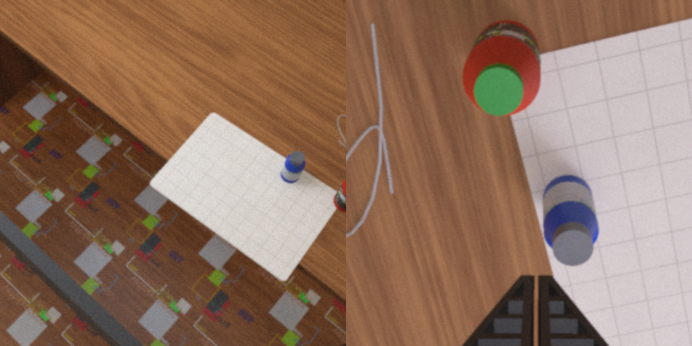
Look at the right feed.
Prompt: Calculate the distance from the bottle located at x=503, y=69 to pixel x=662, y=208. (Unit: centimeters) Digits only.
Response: 22.8

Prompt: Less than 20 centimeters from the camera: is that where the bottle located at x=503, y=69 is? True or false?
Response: False

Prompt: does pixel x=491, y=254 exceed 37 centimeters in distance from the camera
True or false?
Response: True

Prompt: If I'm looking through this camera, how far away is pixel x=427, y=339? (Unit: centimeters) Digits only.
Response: 59.2

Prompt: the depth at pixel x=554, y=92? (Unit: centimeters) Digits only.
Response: 49.6

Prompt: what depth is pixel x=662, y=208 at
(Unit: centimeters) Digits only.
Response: 53.2

